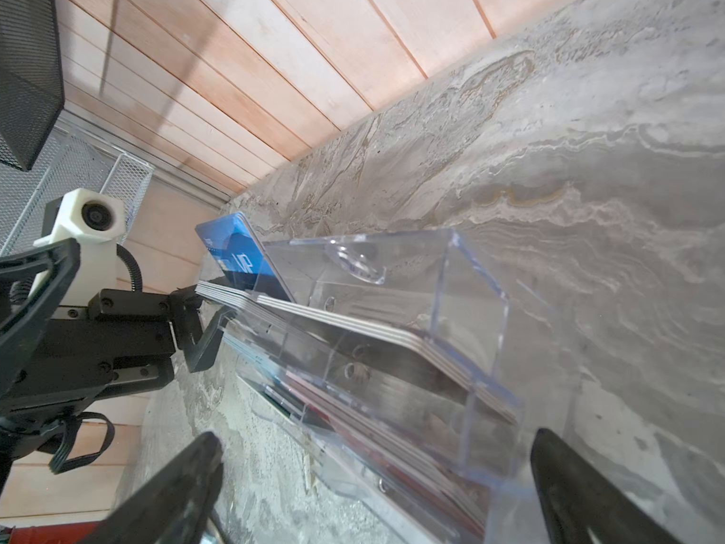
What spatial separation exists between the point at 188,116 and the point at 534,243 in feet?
1.727

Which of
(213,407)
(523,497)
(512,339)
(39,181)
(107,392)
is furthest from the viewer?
(39,181)

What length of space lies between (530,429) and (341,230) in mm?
210

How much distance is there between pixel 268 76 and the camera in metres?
0.372

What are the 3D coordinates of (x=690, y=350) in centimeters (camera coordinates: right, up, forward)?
(10.9, -2.4, 10.2)

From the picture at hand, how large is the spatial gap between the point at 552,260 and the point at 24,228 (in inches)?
26.66

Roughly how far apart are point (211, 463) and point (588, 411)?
0.422ft

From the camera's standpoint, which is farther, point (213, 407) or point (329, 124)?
point (329, 124)

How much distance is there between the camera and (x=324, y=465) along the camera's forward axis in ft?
0.667

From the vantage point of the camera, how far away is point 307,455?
9.00 inches

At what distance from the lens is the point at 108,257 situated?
25.9cm

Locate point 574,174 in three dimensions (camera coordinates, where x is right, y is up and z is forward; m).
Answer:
(0.102, 0.044, 0.149)

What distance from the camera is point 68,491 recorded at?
1.914 ft

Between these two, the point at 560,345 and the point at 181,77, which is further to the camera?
the point at 181,77

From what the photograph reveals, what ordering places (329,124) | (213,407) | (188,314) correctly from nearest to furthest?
(188,314)
(213,407)
(329,124)

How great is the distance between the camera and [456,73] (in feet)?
0.793

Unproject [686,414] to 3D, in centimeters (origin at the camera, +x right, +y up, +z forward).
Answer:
(10.4, -4.2, 9.9)

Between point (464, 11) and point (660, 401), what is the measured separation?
0.274 m

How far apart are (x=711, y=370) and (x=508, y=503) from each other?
0.273ft

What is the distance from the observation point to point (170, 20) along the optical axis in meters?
0.342

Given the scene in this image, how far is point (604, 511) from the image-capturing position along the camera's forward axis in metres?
0.067

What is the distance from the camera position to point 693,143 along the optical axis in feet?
0.388

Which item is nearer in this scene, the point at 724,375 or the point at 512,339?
the point at 724,375
